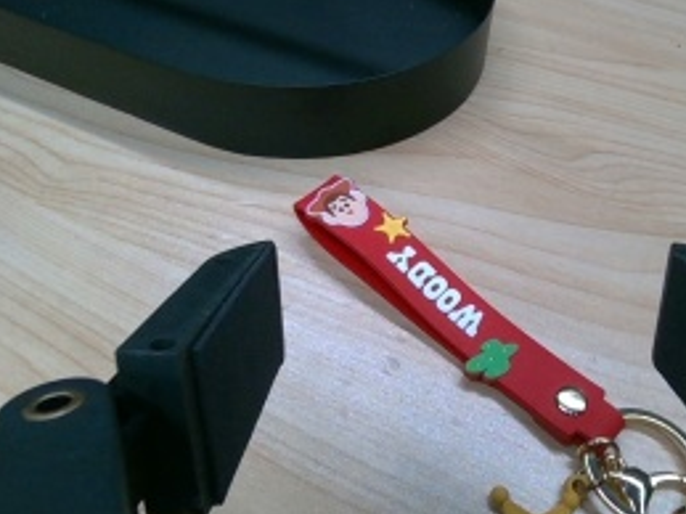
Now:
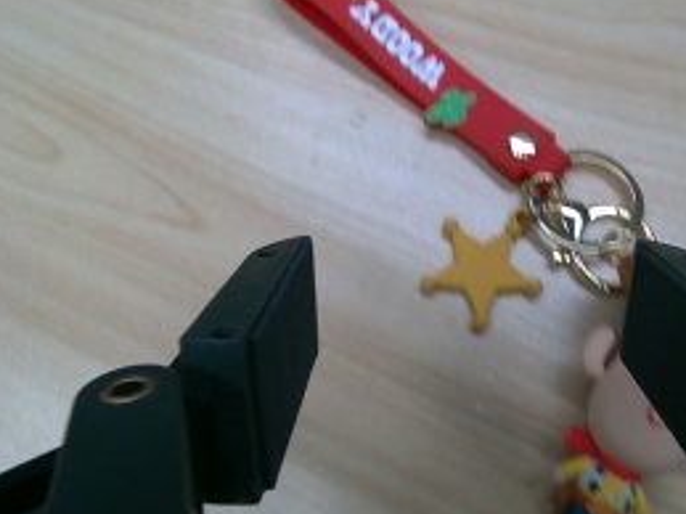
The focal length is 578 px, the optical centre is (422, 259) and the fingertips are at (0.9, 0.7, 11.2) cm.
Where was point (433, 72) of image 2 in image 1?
[471, 320]
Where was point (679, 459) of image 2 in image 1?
out of view
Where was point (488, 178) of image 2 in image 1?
[537, 439]
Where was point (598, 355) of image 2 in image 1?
out of view
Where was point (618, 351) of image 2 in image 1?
out of view
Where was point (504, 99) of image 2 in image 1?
[548, 351]
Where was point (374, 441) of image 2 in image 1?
out of view
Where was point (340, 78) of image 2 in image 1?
[372, 320]
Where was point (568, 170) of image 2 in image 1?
[621, 431]
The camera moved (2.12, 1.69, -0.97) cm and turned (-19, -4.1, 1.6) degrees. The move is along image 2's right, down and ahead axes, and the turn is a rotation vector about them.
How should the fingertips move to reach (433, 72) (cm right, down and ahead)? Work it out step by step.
Same point in image 1: (471, 320)
Lens distortion: small
Without the rotation = (471, 320) rotated by (19, 4.1, -1.6) degrees = (514, 123)
Disparity in x = 514 - 433 = 81 px
Pixels from centre = 514 - 422 = 92 px
Depth = (focal length * move right - pixels from centre * move ahead) / disparity = (578 * 2.12 - 92 * (-0.97)) / 81 = (1225.36 - (-89.24)) / 81 = 1314.6 / 81 = 16.2 cm
Right of the camera = (x - centre x) * depth / focal length = (433 - 422) * 16.2 / 578 = 0.3 cm
Down from the camera = (y - centre y) * depth / focal length = (72 - 259) * 16.2 / 578 = -5.2 cm
From the fingertips = (right, down, depth) - fingertips = (0.3, -5.2, 16.2) - (0.9, 0.7, 11.2) = (-0.6, -5.9, 5.0) cm
Between the fingers? no
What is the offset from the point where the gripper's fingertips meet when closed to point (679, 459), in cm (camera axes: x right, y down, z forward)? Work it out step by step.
Same point in image 1: out of view, so can't triangulate
Depth: about 12.1 cm
Right of the camera = (x - centre x) * depth / focal length = (679 - 422) * 12.1 / 578 = 5.4 cm
Down from the camera = (y - centre y) * depth / focal length = (459 - 259) * 12.1 / 578 = 4.2 cm
From the fingertips = (right, down, depth) - fingertips = (5.4, 4.2, 12.1) - (0.9, 0.7, 11.2) = (4.5, 3.5, 0.9) cm
Between the fingers? no
